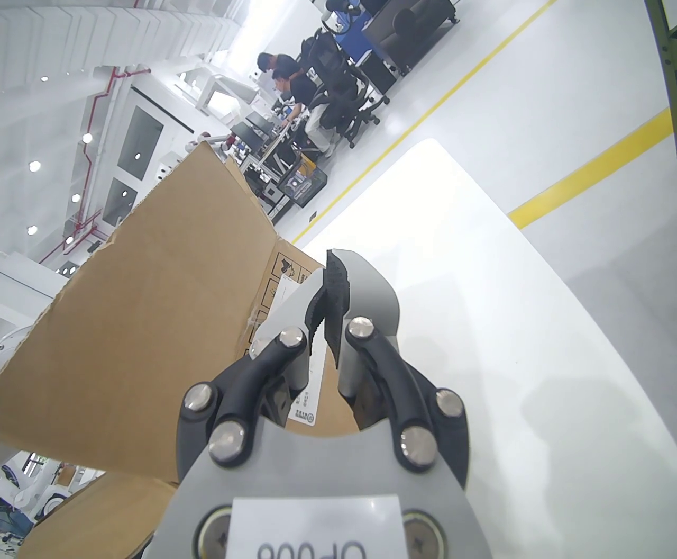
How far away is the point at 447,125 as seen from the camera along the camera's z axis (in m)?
1.431

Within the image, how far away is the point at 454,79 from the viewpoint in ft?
5.204

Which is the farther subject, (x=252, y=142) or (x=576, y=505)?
(x=252, y=142)

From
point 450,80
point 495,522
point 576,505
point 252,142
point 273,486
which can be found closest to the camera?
point 273,486

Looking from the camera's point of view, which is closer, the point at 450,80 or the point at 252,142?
the point at 450,80

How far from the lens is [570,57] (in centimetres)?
93.9

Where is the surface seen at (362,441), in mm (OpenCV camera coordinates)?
(9, 41, 60)

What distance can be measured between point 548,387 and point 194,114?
224.15 inches

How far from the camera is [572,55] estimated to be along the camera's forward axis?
0.937 meters

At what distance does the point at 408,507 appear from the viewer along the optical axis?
0.168 feet

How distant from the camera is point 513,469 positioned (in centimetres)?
20.3

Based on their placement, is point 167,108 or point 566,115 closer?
point 566,115

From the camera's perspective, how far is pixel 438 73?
1.779 m

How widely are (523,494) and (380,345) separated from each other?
24.0 centimetres

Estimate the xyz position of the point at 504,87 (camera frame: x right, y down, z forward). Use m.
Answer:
(0.913, -0.949, 1.189)

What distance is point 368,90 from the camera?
269.2 centimetres

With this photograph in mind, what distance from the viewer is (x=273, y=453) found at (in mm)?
59

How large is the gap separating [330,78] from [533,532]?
10.394 ft

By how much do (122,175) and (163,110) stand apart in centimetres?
165.0

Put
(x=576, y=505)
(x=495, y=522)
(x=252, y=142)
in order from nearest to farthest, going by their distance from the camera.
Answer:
(x=576, y=505)
(x=495, y=522)
(x=252, y=142)

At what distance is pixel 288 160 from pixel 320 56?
3.531ft

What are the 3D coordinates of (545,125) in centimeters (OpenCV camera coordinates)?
(87.6, -59.1, 92.4)

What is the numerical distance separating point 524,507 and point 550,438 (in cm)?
5.9
